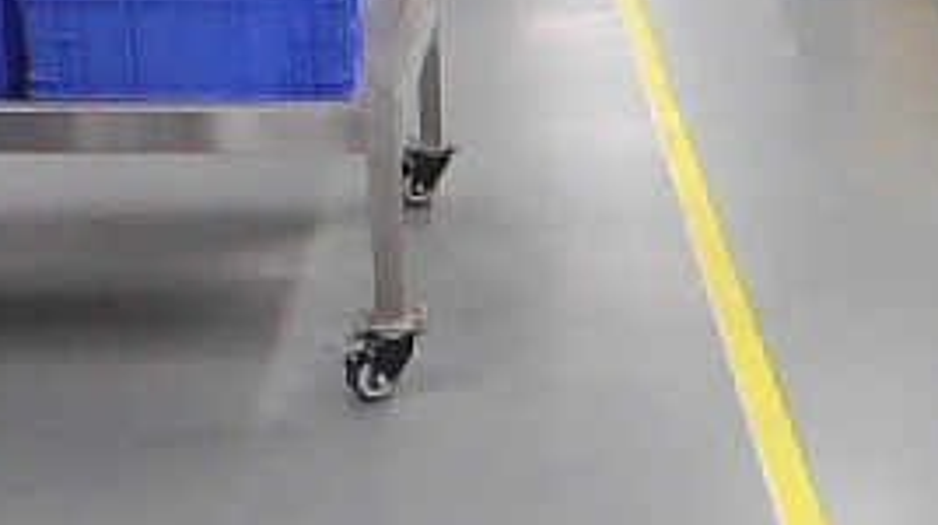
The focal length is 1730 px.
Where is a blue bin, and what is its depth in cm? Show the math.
Position in the image: (134, 12)
Edge pixels: (22, 14), (358, 14)
Apparent span = 358 - 22 = 336 px
Physical span ≈ 41.4 cm
Distance from the camera = focal length · physical span / apparent span = 1730 · 41.4 / 336 = 213.2 cm
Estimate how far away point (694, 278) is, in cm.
263.3
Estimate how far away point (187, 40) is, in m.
2.158
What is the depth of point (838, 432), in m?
2.189
